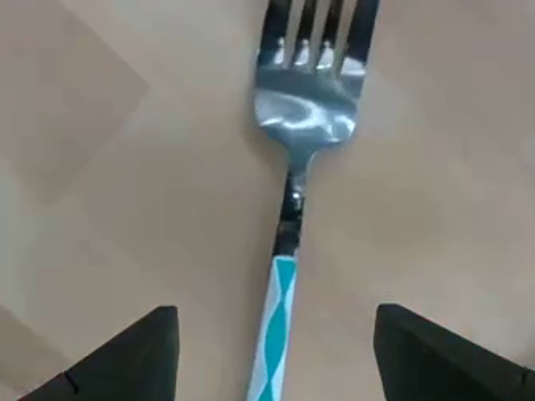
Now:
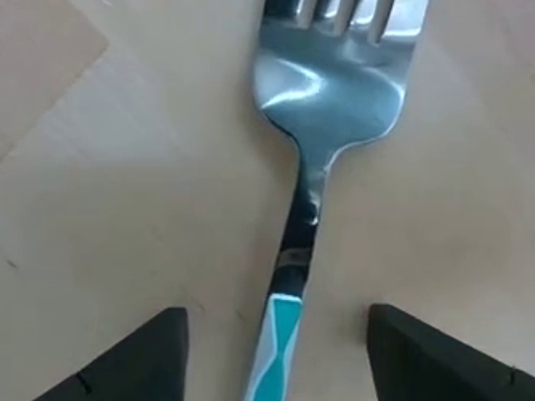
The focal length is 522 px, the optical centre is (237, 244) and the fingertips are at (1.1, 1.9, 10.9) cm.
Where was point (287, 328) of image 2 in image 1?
[287, 280]
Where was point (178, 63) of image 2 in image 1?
[200, 98]
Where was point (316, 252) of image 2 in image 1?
[304, 224]
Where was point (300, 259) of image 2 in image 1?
[293, 228]
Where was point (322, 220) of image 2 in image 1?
[307, 201]
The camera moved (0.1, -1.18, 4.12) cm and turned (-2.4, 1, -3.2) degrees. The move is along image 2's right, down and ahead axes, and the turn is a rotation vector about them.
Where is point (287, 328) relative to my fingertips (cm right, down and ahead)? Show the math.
Same point in image 1: (287, 280)
Lens distortion: small
With the camera's turn undone = (287, 280) rotated by (2.4, -1, 3.2) degrees = (276, 261)
Disparity in y = 261 - 328 = -67 px
Pixels from centre = 261 - 244 = 17 px
Depth = (focal length * move down - pixels from centre * move ahead) / disparity = (522 * (-1.18) - 17 * 4.12) / (-67) = (-615.96 - 70.04) / (-67) = -686 / (-67) = 10.2 cm
Right of the camera = (x - centre x) * depth / focal length = (287 - 237) * 10.2 / 522 = 1.0 cm
Down from the camera = (y - centre y) * depth / focal length = (328 - 244) * 10.2 / 522 = 1.6 cm
From the fingertips = (right, down, depth) - fingertips = (1.0, 1.6, 10.2) - (1.1, 1.9, 10.9) = (-0.1, -0.3, -0.7) cm
Between the fingers? yes
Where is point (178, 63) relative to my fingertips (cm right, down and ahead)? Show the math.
Same point in image 1: (200, 98)
Lens distortion: small
With the camera's turn undone = (200, 98) rotated by (2.4, -1, 3.2) degrees = (199, 72)
Disparity in x = 199 - 178 = 21 px
Pixels from centre = 199 - 237 = -38 px
Depth = (focal length * move right - pixels from centre * move ahead) / disparity = (522 * 0.1 - (-38) * 4.12) / 21 = (52.2 - (-156.56)) / 21 = 208.76 / 21 = 9.9 cm
Right of the camera = (x - centre x) * depth / focal length = (178 - 237) * 9.9 / 522 = -1.1 cm
Down from the camera = (y - centre y) * depth / focal length = (63 - 244) * 9.9 / 522 = -3.4 cm
From the fingertips = (right, down, depth) - fingertips = (-1.1, -3.4, 9.9) - (1.1, 1.9, 10.9) = (-2.2, -5.3, -1.0) cm
Between the fingers? no
